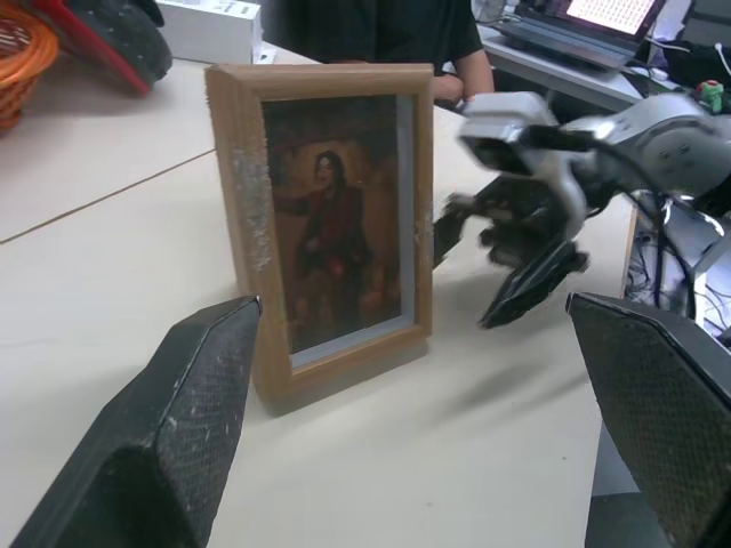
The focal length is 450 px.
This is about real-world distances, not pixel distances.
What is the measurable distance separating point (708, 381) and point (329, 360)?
0.199 metres

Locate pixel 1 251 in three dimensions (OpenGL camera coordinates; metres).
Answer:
(-0.226, 0.015, -0.276)

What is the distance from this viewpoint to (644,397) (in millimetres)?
75

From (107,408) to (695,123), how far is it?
351 mm

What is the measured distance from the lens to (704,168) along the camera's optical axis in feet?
0.978

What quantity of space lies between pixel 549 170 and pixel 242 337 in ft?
0.744

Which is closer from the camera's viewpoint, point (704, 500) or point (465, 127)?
point (704, 500)

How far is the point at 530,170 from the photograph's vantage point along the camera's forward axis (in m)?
0.262

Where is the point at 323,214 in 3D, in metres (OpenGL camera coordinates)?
(-0.021, 0.031, -0.226)

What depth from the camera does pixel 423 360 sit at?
273mm

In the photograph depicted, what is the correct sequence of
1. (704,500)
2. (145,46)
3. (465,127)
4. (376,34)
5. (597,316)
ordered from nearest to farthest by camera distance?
1. (704,500)
2. (597,316)
3. (465,127)
4. (145,46)
5. (376,34)

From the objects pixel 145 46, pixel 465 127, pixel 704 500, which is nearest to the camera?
pixel 704 500

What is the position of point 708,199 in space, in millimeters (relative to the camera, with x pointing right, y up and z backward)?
(242, 54, -313)

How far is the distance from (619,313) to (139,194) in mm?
347

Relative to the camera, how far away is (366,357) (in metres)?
0.257

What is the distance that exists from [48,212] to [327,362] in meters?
0.235

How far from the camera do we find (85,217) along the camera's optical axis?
1.021ft

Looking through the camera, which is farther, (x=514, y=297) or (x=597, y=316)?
(x=514, y=297)

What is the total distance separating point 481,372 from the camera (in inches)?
10.87

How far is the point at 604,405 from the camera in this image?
0.088 m

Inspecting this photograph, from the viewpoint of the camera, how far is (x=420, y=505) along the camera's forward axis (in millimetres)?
214

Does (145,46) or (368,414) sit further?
(145,46)
